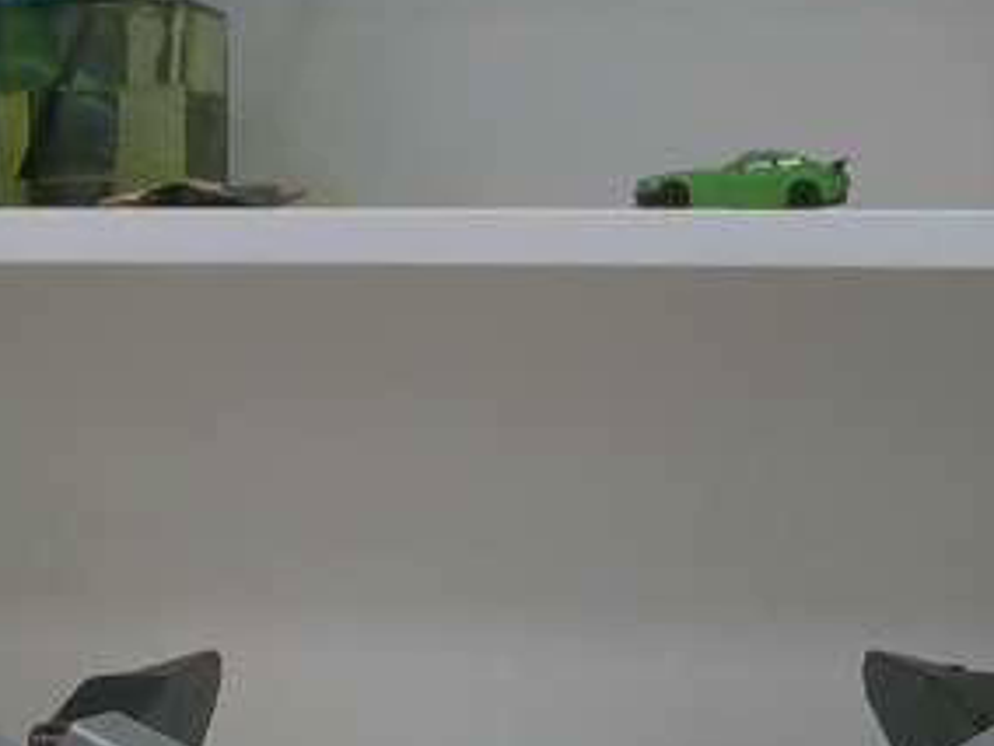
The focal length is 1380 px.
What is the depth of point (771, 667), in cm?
69.2
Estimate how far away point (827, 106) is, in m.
0.663
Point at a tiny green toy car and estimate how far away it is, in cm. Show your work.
Location: (761, 176)
Edges: (642, 180), (848, 180)
Size in the image = 848 − 642 = 206 px
True size ≈ 7.9 cm
Distance from the camera = focal length × true size / size in the image = 1380 × 7.9 / 206 = 52.9 cm
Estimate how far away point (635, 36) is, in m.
0.670
